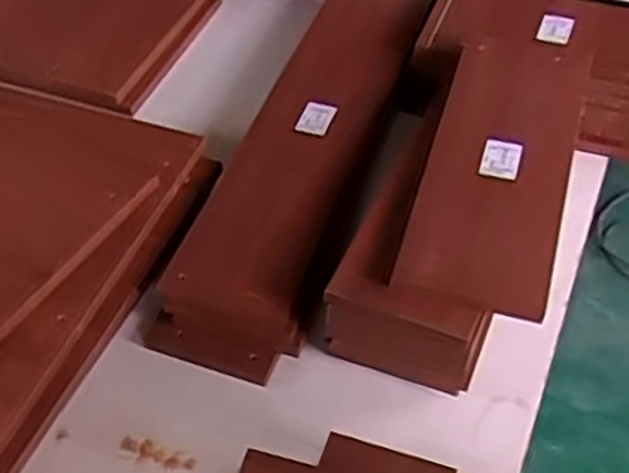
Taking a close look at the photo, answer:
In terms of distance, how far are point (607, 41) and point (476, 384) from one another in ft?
2.43

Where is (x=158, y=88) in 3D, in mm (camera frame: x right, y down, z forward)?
(-312, -288, 1693)

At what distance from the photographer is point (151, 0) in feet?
5.25

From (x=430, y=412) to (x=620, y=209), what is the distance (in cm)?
150.8

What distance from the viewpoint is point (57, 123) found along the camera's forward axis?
3.775 ft

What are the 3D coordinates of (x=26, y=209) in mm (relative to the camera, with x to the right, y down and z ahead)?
(-370, -34, 1059)

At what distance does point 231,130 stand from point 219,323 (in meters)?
0.85

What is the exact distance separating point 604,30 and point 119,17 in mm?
868

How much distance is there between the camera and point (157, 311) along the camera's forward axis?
39.53 inches

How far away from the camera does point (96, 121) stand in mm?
1156

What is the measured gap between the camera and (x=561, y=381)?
1.86 metres

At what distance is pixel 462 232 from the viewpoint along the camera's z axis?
148.0 cm

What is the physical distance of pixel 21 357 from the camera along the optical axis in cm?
90.8

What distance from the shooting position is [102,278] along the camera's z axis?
1.00 m

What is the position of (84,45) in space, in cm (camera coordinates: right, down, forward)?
(-47.1, -38.4, 173.7)

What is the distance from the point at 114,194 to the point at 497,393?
52.5cm

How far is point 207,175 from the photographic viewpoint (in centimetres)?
112.3

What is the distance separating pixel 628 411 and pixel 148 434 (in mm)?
1278
